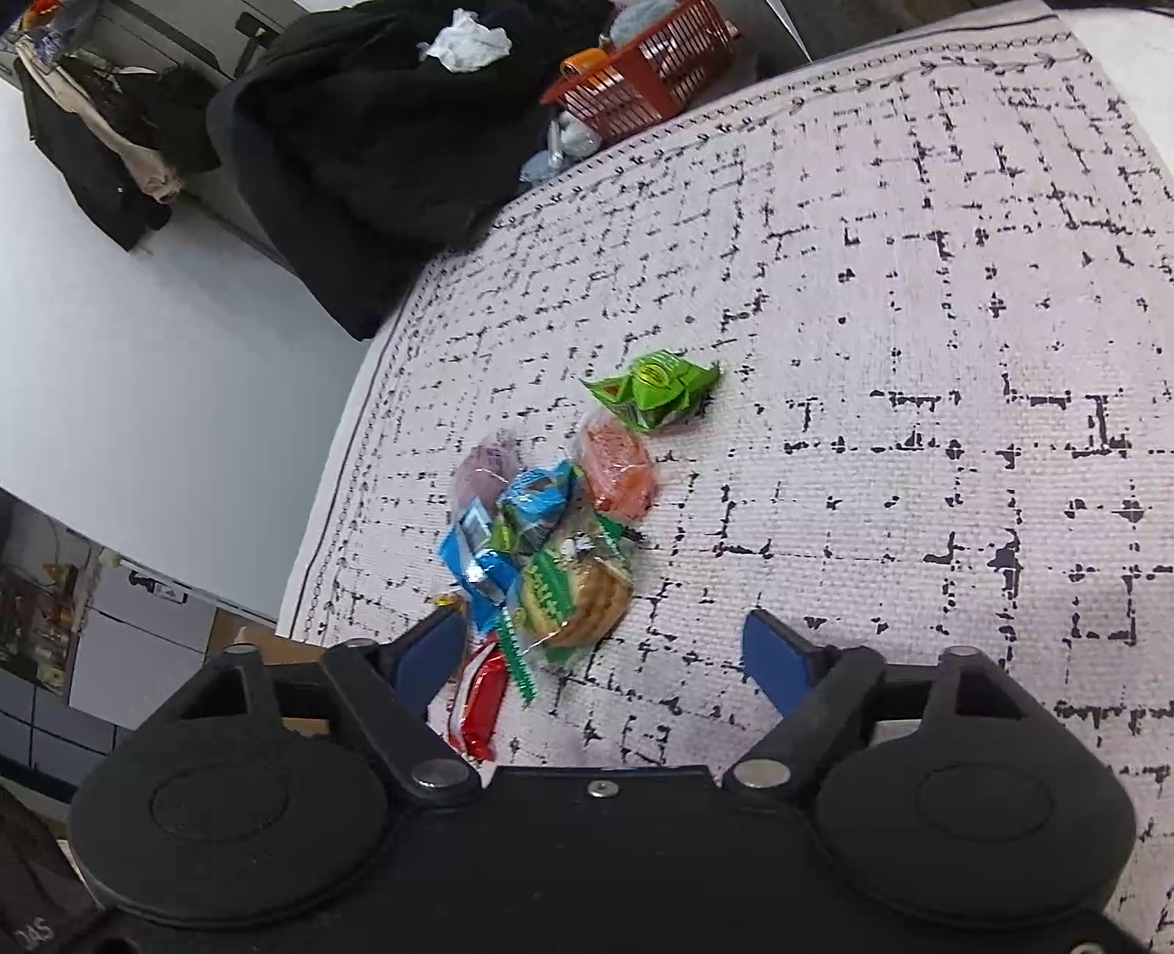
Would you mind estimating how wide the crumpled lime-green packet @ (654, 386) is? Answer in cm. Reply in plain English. The real width of the crumpled lime-green packet @ (654, 386) is roughly 3.2 centimetres.
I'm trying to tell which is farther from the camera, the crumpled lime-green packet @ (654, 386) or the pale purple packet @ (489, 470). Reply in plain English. Of the crumpled lime-green packet @ (654, 386) and the pale purple packet @ (489, 470), the more distant from the viewpoint is the pale purple packet.
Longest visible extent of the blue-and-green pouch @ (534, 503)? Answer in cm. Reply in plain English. Based on the photo, the length of the blue-and-green pouch @ (534, 503) is estimated at 4.5 centimetres.
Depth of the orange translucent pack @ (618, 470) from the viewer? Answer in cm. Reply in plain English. The estimated depth of the orange translucent pack @ (618, 470) from the camera is 23.5 centimetres.
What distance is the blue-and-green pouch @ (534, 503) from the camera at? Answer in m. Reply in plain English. The distance between the lens and the blue-and-green pouch @ (534, 503) is 0.248 metres.
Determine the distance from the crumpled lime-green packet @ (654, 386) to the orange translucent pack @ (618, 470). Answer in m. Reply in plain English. distance from the crumpled lime-green packet @ (654, 386) to the orange translucent pack @ (618, 470) is roughly 0.039 metres
